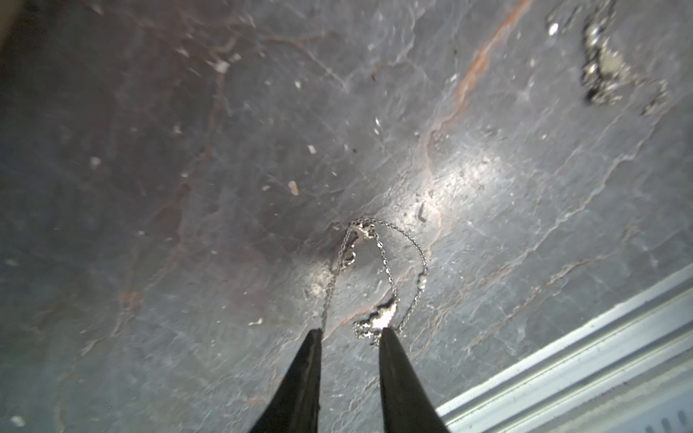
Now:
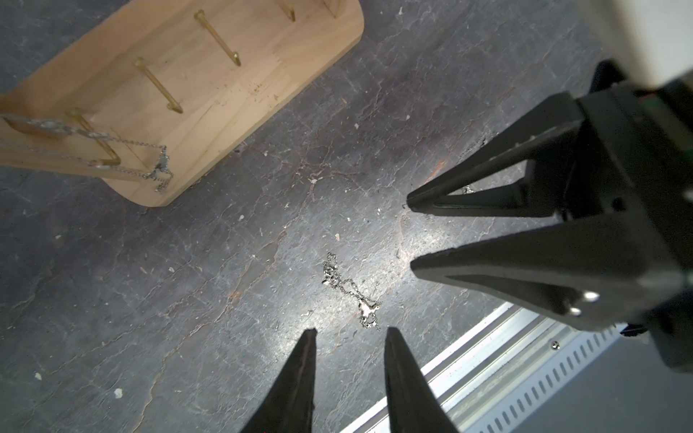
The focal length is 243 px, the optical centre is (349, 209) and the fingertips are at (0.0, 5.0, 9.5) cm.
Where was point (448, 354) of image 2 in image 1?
[513, 373]
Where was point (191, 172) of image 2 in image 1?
out of view
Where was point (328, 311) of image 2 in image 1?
[296, 316]
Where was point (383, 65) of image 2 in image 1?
out of view
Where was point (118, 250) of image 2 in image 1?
out of view
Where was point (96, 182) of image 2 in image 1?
out of view
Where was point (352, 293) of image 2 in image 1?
[334, 288]
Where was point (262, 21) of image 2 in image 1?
out of view
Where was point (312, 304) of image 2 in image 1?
[264, 306]
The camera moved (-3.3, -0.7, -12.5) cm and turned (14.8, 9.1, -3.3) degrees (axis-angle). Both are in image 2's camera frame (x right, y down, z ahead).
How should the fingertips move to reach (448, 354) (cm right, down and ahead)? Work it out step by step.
In image 1: (513, 373)
Lens distortion: small
With the camera's turn undone = (513, 373) rotated by (-14.8, -9.1, 3.3) degrees = (481, 472)
Disparity in y = 472 - 354 = 118 px
Pixels from centre = 472 - 209 = 263 px
Depth = (focal length × move down - pixels from centre × move ahead) / disparity = (243 × (-0.7) - 263 × (-12.5)) / 118 = (-170.1 - (-3287.5)) / 118 = 3117.4 / 118 = 26.4 cm
Right of the camera ≈ 10.7 cm
Down from the camera ≈ 14.7 cm
Offset = (right, down, depth) - fingertips = (10.7, 14.7, 26.4) - (0.0, 5.0, 9.5) = (10.7, 9.7, 16.9) cm
Would closing now pinch that exact spot? no
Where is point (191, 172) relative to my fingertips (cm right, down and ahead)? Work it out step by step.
In image 1: out of view, so can't triangulate
Estimated depth ≈ 19.7 cm
Right of the camera ≈ -12.9 cm
Down from the camera ≈ -2.8 cm
Offset = (right, down, depth) - fingertips = (-12.9, -2.8, 19.7) - (0.0, 5.0, 9.5) = (-12.9, -7.8, 10.2) cm
Would closing now pinch that exact spot? no
